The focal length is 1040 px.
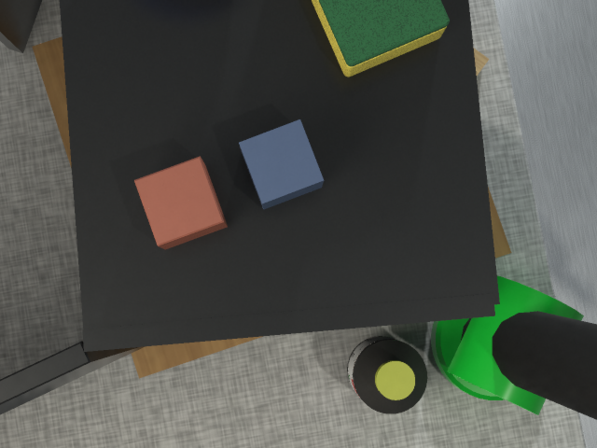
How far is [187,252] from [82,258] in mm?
65

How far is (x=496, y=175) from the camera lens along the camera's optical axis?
3.118 ft

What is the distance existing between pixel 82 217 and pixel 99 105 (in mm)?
70

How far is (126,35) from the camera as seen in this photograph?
646 mm

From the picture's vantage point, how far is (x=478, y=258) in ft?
2.09

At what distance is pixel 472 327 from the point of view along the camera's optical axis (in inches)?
32.31

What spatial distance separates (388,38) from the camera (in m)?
0.61

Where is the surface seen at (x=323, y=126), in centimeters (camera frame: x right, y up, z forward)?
(1.5, 6.0, 64.3)

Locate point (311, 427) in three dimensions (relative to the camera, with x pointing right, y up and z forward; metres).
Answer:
(0.011, -0.181, 0.931)

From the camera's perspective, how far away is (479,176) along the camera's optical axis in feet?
2.10

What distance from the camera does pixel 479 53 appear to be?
924 mm

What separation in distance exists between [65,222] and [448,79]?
1.422 ft

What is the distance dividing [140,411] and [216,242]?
1.133 feet

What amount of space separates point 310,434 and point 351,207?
1.158 ft

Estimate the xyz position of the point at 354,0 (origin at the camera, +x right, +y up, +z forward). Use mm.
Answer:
(33, 131, 614)

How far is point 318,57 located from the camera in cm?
64.6

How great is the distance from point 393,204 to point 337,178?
38mm

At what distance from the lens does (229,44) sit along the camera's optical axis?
0.65 metres
